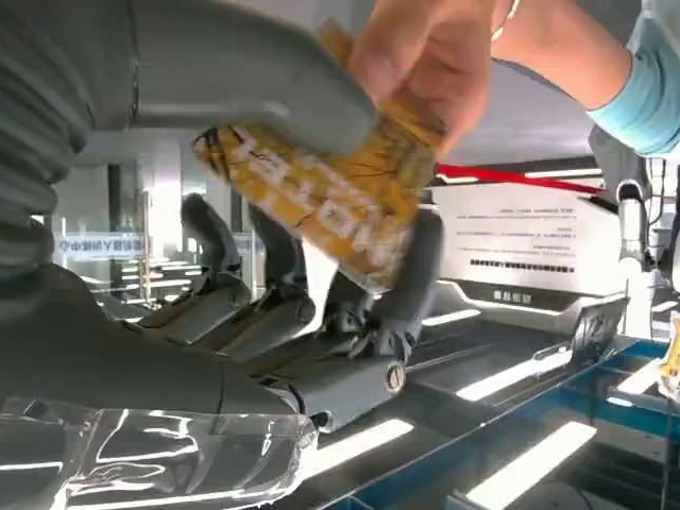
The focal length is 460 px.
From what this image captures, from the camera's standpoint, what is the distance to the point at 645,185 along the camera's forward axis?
62.44 inches

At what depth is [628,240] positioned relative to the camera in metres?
1.641

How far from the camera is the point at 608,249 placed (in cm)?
617.5

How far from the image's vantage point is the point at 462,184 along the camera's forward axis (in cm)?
775.9

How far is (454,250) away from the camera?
26.106ft

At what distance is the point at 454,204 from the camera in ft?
25.904
